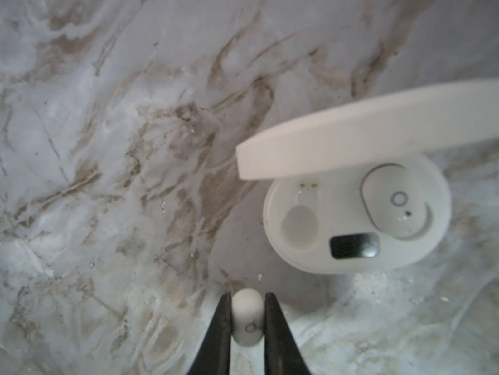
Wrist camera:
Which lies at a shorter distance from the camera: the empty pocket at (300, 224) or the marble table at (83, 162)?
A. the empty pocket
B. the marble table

A

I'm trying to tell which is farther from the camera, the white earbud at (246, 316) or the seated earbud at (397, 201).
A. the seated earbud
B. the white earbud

B

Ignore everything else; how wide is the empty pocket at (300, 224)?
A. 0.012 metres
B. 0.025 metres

A

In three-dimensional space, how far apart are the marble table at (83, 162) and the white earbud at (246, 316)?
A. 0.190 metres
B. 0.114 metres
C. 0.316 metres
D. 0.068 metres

B

